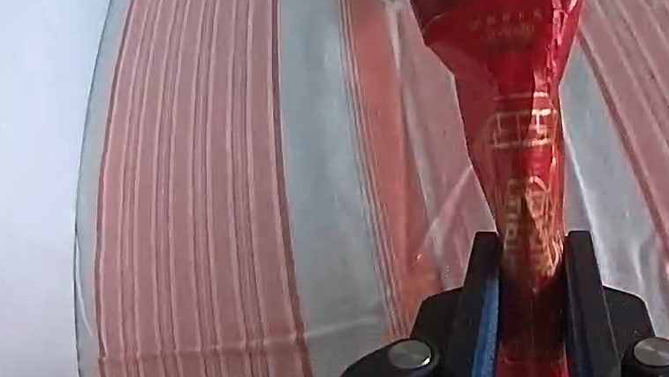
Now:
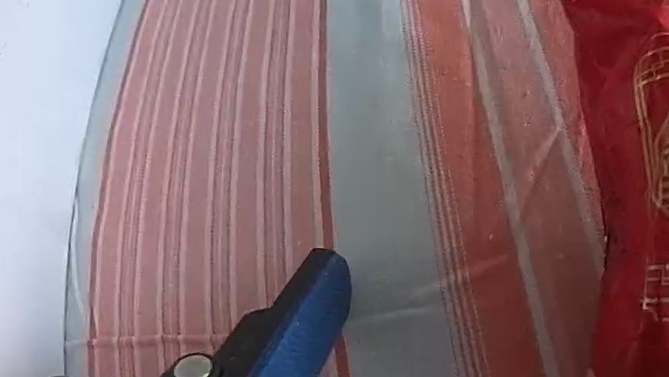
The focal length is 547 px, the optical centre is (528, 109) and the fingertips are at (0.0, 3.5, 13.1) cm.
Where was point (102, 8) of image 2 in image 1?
[82, 57]
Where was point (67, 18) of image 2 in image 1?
[52, 73]
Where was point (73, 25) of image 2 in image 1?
[58, 78]
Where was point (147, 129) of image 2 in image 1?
[132, 172]
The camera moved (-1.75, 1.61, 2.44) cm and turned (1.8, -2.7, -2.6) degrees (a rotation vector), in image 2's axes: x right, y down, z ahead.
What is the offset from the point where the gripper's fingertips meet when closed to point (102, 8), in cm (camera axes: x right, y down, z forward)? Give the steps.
In image 1: (82, 57)
Lens distortion: too large to triangulate
Depth ~ 16.9 cm
Right of the camera ~ -17.3 cm
Down from the camera ~ -4.1 cm
Offset = (right, down, depth) - fingertips = (-17.3, -4.1, 16.9) - (0.0, 3.5, 13.1) = (-17.3, -7.6, 3.8) cm
If I closed now, would that point be between the fingertips? no
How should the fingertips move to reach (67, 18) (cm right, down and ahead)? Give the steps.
In image 1: (52, 73)
Lens distortion: too large to triangulate
Depth ~ 14.5 cm
Right of the camera ~ -16.9 cm
Down from the camera ~ -3.4 cm
Offset = (right, down, depth) - fingertips = (-16.9, -3.4, 14.5) - (0.0, 3.5, 13.1) = (-16.9, -6.9, 1.4) cm
If I closed now, would that point be between the fingertips? no
